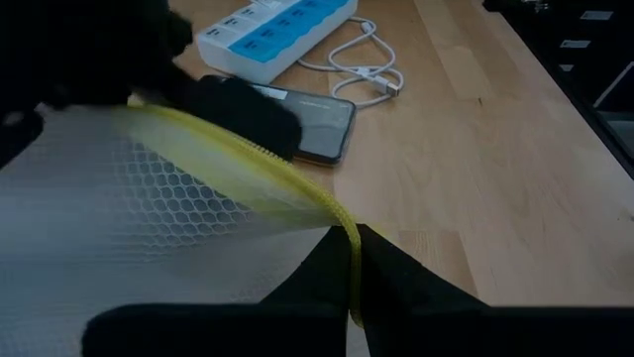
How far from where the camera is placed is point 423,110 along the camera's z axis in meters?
0.31

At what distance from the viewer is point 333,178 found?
0.25 metres

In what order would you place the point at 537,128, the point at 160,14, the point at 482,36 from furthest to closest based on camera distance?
the point at 482,36, the point at 537,128, the point at 160,14

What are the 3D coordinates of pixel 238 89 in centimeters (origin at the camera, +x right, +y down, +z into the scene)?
(-3.5, -4.0, 13.8)

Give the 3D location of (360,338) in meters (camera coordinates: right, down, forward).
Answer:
(0.023, 0.088, 0.180)

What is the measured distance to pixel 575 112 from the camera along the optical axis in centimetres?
31.6

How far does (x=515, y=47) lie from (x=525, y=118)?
140mm

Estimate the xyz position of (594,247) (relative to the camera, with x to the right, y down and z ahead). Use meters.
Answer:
(0.193, 0.046, 0.222)

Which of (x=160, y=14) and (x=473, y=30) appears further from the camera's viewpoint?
(x=473, y=30)

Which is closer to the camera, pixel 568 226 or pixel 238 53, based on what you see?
pixel 568 226

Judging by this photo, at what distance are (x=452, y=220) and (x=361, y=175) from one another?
7.5cm

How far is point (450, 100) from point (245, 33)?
21.8 cm

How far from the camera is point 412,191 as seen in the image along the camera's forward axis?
24.7 cm

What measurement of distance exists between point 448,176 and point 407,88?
116mm

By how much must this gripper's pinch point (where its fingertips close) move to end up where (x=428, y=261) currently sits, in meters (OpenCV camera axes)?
(0.062, 0.034, 0.102)

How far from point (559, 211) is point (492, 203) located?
50 millimetres

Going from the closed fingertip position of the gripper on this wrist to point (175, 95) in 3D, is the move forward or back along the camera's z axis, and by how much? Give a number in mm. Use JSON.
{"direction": "forward", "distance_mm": 26}

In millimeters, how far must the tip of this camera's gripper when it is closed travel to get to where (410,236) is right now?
126

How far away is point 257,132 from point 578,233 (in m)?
0.24

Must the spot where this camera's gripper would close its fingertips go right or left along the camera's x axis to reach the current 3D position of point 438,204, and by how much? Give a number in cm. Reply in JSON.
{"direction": "right", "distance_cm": 7.9}

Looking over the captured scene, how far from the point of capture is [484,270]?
209mm

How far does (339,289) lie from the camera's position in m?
0.06

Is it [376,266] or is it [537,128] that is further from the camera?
[537,128]

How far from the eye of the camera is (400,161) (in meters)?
0.27

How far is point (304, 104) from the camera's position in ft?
0.97

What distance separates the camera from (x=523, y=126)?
300 mm

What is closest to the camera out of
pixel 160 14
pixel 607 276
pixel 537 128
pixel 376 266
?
pixel 376 266
